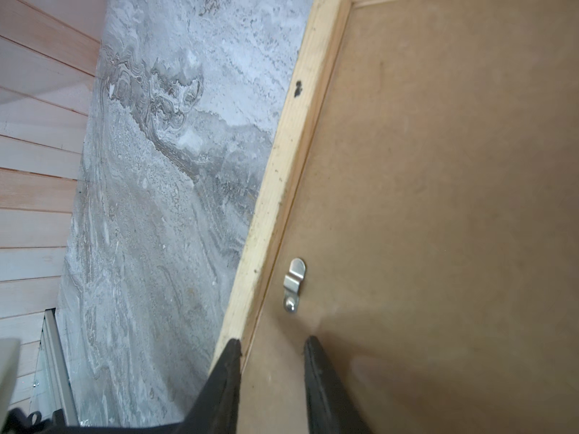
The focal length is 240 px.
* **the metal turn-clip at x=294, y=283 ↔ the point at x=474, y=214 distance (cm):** 6.5
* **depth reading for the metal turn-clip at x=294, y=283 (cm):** 10.4
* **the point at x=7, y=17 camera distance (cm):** 31.8
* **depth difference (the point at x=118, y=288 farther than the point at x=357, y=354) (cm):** 16.3
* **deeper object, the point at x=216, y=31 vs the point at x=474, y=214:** point at x=216, y=31
